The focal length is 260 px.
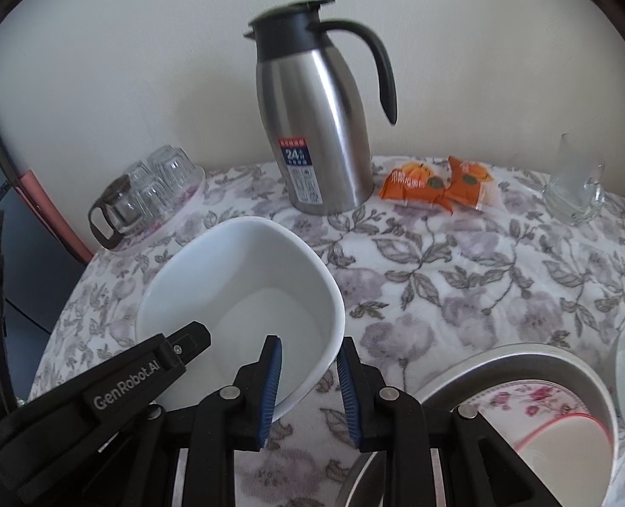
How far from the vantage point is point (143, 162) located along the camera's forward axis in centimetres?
48.7

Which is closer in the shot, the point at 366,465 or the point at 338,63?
the point at 366,465

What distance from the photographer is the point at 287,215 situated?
1.210 feet

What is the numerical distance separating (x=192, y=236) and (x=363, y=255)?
276 mm

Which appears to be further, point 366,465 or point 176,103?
point 176,103

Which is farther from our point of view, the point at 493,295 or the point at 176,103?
the point at 176,103

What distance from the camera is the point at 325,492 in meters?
0.144

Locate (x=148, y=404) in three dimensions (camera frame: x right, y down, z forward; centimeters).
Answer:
(-5.3, 4.8, 6.3)

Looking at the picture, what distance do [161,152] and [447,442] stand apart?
2.059ft

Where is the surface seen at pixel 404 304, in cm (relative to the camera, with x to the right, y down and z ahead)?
(8.9, 4.9, 24.2)

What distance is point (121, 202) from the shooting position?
0.414m

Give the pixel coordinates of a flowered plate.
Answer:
(537, 401)

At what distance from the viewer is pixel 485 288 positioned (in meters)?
0.227

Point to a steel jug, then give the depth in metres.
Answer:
(318, 122), 0.264 metres

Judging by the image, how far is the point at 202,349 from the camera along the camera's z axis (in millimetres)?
133

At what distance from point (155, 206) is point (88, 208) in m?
0.755

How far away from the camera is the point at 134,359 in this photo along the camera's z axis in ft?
0.208

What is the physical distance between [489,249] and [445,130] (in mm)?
246

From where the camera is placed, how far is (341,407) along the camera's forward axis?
7.57 inches

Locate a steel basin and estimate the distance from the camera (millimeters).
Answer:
(494, 358), 134 millimeters
